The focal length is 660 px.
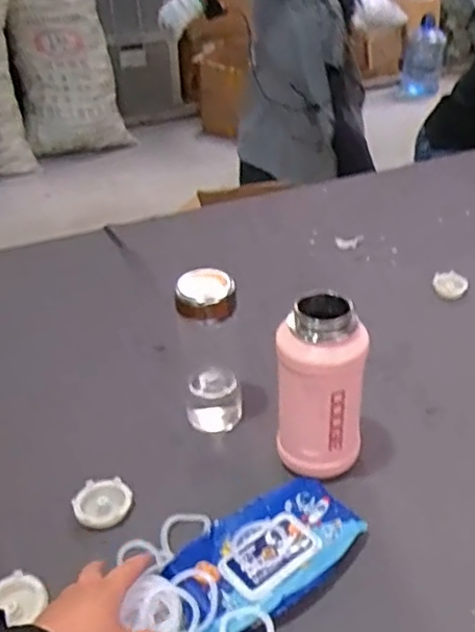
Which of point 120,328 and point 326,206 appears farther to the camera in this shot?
point 326,206

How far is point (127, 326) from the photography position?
1.180 m

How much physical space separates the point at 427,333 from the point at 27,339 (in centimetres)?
66.6

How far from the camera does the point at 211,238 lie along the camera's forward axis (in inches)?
48.73

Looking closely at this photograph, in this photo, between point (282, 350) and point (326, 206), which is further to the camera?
point (326, 206)

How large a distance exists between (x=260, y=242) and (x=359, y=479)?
1.903ft

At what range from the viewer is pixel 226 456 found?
2.727 feet

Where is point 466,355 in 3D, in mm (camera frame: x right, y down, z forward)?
(349, 60, 973)

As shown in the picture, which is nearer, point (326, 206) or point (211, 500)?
point (211, 500)

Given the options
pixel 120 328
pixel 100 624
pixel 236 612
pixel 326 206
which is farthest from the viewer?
pixel 326 206

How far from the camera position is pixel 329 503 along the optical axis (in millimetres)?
702

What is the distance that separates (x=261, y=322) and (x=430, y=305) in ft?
0.952

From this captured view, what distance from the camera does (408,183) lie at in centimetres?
145.9

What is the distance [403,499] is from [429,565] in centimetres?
9.1

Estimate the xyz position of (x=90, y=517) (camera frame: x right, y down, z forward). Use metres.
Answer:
(-0.153, 0.216, 0.735)

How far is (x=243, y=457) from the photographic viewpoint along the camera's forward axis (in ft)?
2.689

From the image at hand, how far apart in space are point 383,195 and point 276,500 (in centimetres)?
87.9

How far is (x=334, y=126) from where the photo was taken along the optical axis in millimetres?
2393

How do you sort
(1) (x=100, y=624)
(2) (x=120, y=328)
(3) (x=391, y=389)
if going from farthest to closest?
1. (2) (x=120, y=328)
2. (3) (x=391, y=389)
3. (1) (x=100, y=624)

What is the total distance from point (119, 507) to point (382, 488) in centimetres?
29.8

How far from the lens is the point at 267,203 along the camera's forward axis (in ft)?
4.475

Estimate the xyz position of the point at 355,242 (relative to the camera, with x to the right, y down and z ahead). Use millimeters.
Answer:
(229, -142, 1264)

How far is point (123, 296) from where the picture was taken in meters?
1.217
